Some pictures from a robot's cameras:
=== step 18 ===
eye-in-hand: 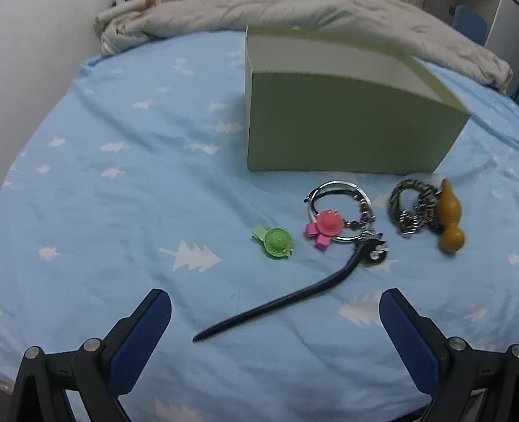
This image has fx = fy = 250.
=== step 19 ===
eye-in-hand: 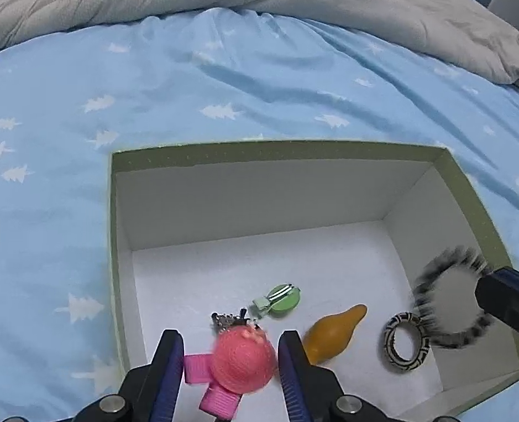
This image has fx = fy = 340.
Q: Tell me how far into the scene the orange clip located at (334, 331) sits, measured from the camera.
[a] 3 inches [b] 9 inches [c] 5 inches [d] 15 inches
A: b
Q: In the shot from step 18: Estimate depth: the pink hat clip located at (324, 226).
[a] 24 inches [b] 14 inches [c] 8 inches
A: c
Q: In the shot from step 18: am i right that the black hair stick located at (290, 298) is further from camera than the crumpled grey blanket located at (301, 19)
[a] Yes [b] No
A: b
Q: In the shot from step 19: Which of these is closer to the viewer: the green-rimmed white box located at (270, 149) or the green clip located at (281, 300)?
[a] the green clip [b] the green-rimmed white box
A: b
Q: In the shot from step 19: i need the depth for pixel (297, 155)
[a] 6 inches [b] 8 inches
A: b
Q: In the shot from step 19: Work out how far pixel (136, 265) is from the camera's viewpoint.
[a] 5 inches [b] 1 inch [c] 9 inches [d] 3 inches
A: c
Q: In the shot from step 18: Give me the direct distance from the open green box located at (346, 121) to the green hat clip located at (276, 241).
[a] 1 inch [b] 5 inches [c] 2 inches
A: b
